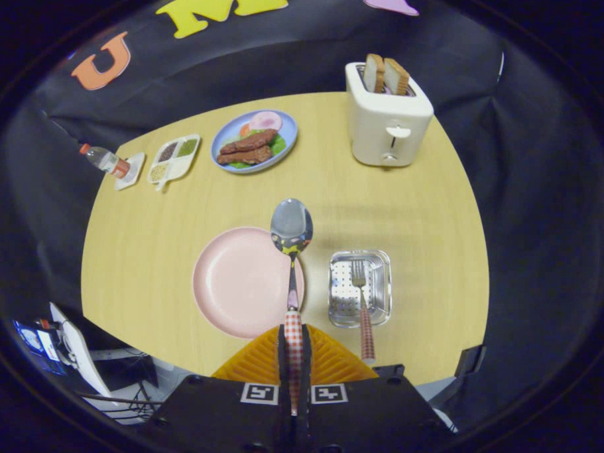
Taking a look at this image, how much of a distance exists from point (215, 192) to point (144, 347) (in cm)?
46.3

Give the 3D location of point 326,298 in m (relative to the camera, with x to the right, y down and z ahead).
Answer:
(0.038, 0.129, 0.315)

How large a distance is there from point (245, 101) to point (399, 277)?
0.756m

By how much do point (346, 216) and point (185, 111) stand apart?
74.2 cm

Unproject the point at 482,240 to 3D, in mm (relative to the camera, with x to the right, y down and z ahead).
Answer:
(352, 27, 303)

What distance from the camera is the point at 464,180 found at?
357mm

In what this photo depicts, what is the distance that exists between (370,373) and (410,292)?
0.267m

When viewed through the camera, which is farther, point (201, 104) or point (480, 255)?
point (201, 104)

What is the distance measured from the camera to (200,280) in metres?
0.340

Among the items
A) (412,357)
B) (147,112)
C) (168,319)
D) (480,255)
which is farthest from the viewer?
(147,112)

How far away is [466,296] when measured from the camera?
270 millimetres

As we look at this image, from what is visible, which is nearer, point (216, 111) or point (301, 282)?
point (301, 282)

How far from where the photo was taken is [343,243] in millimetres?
347

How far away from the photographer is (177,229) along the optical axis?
40.9 cm

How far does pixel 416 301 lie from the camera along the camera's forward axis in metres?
0.287

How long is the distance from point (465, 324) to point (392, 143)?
38.2cm

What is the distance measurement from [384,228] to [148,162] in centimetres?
68.3

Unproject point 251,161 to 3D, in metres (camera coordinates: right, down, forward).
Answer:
(-0.100, -0.149, 0.399)

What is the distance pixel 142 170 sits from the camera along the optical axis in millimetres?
506

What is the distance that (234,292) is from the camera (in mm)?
337

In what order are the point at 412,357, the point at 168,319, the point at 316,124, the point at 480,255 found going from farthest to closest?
the point at 316,124 > the point at 168,319 > the point at 480,255 > the point at 412,357

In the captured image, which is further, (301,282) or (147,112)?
(147,112)

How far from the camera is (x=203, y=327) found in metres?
0.320
